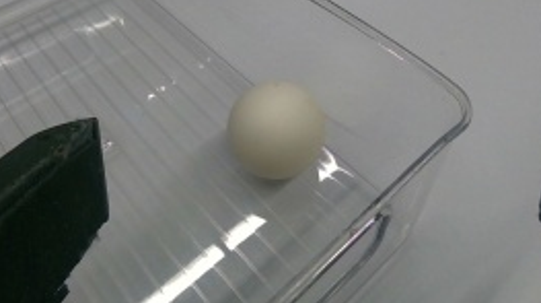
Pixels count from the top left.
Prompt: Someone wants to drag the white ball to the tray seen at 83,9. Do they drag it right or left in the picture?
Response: left

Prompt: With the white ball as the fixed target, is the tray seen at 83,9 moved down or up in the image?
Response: down

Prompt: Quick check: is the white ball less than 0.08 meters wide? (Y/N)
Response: Y

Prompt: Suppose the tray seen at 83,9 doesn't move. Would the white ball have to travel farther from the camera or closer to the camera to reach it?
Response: farther

